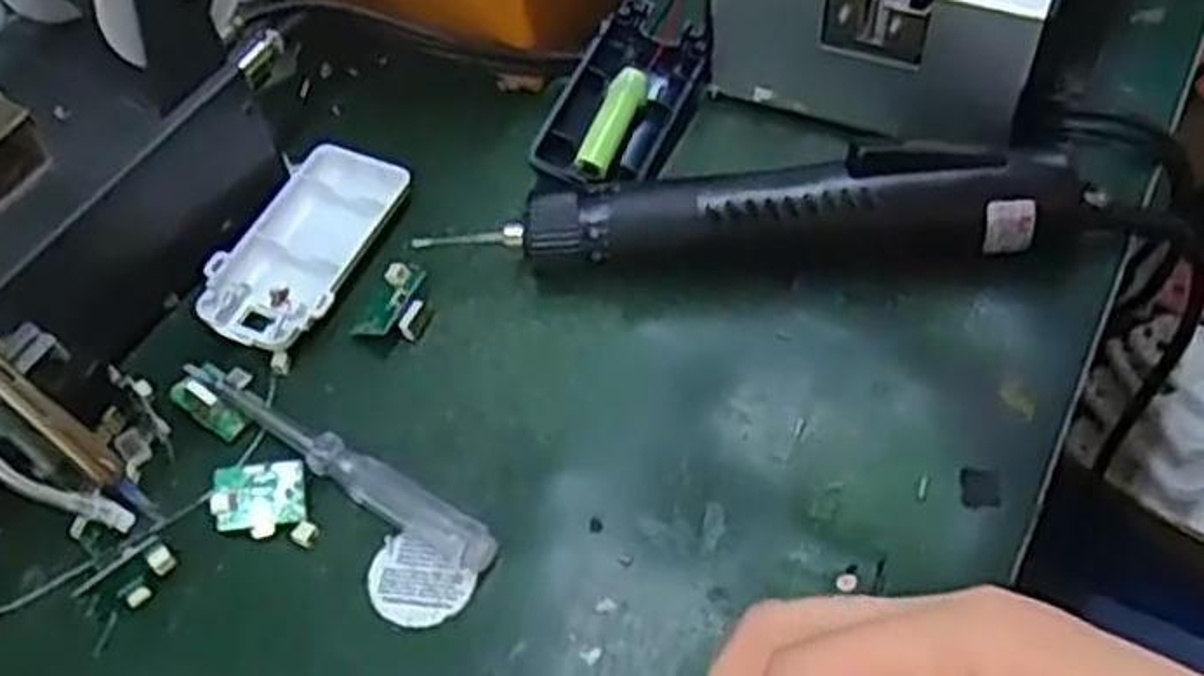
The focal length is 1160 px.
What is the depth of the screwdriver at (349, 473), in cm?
39.4
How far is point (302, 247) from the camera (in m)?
0.447
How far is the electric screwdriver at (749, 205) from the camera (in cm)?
42.6
